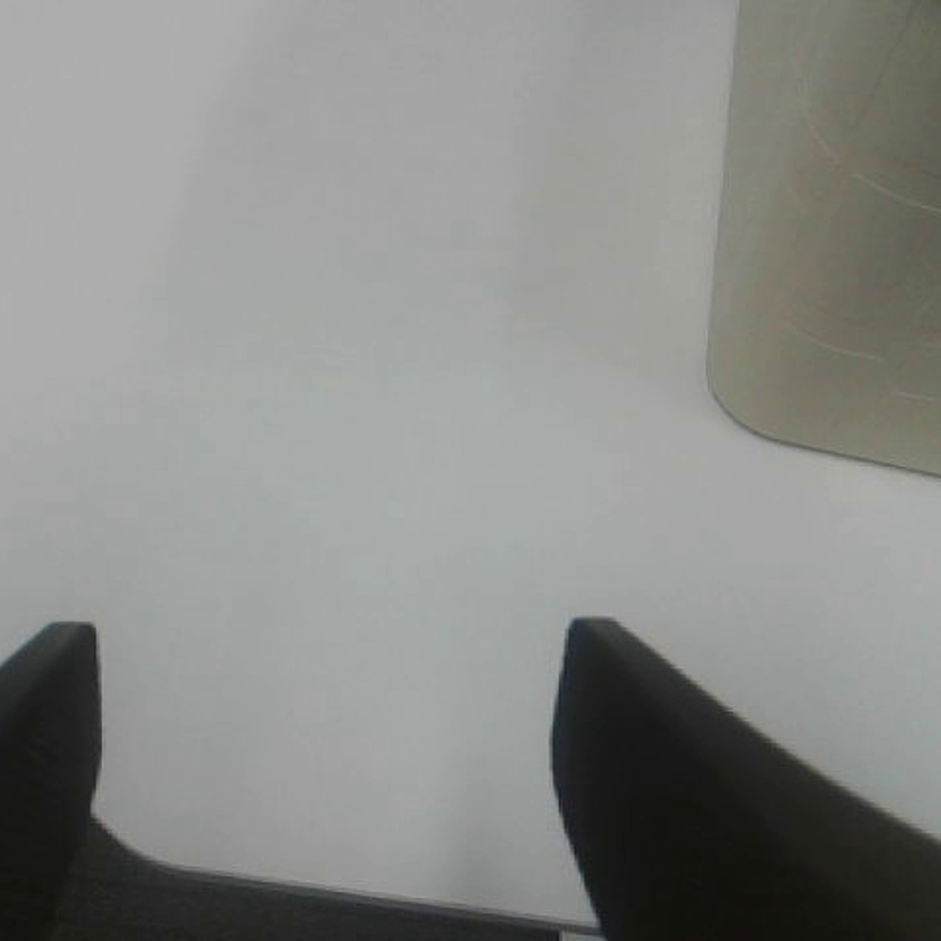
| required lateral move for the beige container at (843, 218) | right |
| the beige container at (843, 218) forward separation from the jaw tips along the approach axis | 191mm |
